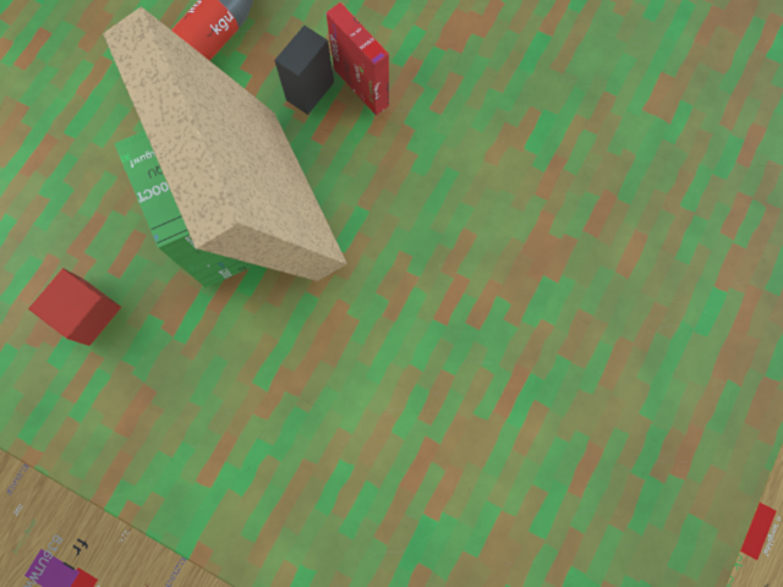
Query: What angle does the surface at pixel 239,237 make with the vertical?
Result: 0 degrees
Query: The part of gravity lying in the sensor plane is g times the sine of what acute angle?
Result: 13 degrees
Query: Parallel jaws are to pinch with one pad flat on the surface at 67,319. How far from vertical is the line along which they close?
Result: 0 degrees
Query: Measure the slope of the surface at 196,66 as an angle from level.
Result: 72 degrees
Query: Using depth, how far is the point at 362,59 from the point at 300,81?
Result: 0.059 metres
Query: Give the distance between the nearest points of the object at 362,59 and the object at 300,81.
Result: 0.009 metres
